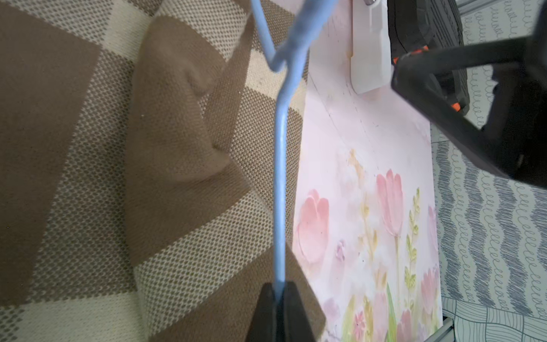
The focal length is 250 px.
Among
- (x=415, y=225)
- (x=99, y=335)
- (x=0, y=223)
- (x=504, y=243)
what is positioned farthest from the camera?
(x=504, y=243)

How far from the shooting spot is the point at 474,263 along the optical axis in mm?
572

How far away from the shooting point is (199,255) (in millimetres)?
132

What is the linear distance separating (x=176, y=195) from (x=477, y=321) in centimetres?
70.7

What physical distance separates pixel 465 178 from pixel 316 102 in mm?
534

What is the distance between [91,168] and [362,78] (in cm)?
31.3

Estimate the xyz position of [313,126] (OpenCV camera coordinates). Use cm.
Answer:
(4.3, -4.6, 27.3)

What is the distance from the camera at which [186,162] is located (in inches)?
4.94

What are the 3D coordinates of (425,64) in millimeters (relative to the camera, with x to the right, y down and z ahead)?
(70, -46, 113)

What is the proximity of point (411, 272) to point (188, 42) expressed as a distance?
47.1 centimetres

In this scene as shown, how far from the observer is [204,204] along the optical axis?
0.134 metres

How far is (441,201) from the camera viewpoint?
0.636 metres

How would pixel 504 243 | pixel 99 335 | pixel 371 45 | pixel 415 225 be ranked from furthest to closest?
1. pixel 504 243
2. pixel 415 225
3. pixel 371 45
4. pixel 99 335

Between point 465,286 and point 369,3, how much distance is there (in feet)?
1.965

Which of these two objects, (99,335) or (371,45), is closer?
(99,335)

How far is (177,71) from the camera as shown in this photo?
0.121 metres

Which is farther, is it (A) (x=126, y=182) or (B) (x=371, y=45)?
(B) (x=371, y=45)

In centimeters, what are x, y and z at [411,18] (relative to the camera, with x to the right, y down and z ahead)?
(21.1, -21.9, 36.9)

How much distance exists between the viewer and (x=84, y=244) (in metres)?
0.127

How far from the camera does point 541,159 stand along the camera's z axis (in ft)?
0.392

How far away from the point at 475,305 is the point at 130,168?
2.370 feet

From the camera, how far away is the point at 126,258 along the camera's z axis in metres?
0.138

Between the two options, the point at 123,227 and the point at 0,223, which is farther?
the point at 123,227
